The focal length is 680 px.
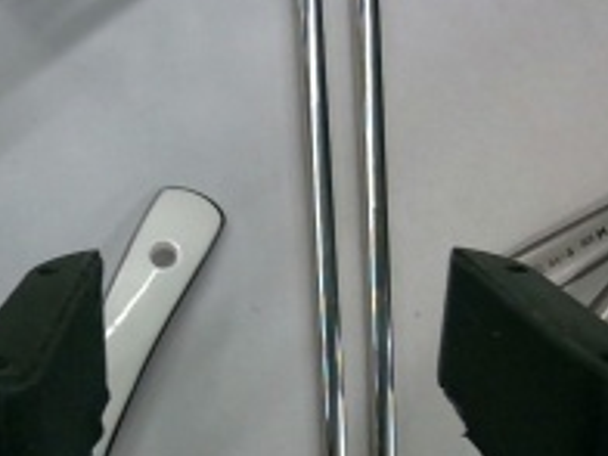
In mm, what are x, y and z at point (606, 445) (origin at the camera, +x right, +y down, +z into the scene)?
(31, 22, 72)

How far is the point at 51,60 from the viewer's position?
16.4 centimetres

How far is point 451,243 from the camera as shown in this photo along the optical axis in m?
0.17

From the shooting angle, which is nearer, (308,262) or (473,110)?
(308,262)

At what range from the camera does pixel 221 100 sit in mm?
172

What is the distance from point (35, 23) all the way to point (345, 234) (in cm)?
9.5

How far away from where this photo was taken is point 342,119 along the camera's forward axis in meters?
0.18

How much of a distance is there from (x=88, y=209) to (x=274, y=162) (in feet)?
0.15

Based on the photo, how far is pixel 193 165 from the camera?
0.17 metres

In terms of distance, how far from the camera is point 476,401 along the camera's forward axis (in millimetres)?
95

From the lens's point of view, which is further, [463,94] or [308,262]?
[463,94]

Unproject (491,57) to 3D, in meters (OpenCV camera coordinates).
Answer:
(0.050, -0.046, 0.193)

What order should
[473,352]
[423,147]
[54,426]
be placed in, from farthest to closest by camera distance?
1. [423,147]
2. [473,352]
3. [54,426]

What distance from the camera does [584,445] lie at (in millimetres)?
73

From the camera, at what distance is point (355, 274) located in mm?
167

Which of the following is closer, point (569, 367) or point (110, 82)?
point (569, 367)

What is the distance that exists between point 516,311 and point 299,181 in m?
0.09

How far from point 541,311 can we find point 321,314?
0.08m

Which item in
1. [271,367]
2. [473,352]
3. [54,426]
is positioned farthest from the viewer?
[271,367]

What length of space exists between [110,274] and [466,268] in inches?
3.48

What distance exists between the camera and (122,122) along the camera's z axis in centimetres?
16.4

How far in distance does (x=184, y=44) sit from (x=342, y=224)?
0.203 feet

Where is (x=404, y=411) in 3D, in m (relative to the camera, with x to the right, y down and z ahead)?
(0.023, 0.043, 0.161)
